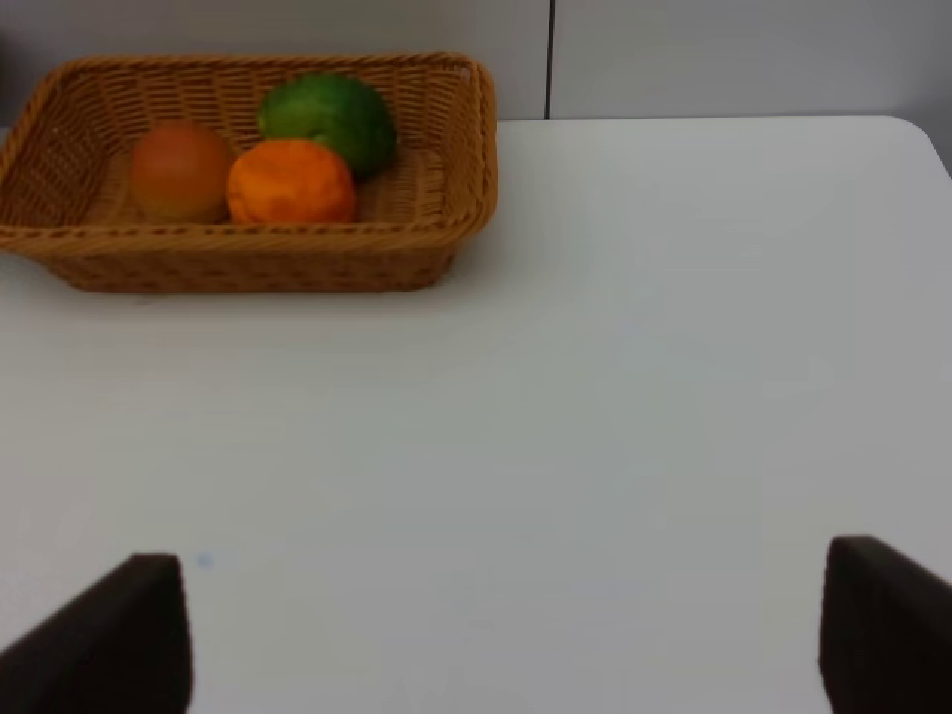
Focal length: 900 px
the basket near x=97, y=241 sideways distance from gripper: 196 millimetres to the left.
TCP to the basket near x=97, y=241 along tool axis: 385 millimetres.
